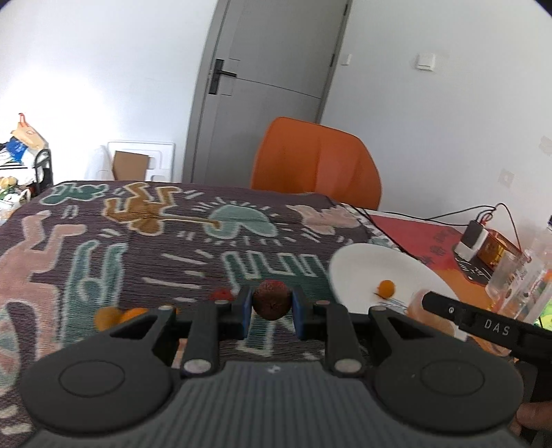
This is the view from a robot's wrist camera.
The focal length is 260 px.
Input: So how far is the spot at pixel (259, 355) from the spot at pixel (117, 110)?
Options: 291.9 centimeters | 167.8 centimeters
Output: 167.8 centimeters
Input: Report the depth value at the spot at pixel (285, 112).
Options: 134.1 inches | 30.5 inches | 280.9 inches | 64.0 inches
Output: 64.0 inches
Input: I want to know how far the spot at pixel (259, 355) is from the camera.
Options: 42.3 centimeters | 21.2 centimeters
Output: 21.2 centimeters
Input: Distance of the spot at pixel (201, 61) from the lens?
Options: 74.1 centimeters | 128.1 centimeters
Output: 128.1 centimeters
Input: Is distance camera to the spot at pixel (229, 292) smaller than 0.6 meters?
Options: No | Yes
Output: Yes
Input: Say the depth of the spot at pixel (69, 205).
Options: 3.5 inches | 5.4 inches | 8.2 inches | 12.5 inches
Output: 12.5 inches
